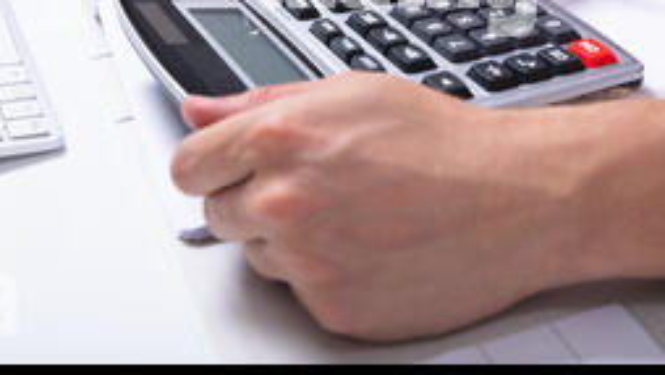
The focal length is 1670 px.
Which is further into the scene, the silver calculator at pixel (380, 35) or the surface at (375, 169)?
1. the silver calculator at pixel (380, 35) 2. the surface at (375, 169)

1

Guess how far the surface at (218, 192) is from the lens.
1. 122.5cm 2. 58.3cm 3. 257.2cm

2

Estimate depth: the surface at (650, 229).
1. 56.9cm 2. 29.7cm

1

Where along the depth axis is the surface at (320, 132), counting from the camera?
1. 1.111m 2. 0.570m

2

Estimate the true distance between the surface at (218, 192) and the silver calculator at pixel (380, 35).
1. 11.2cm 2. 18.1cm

1

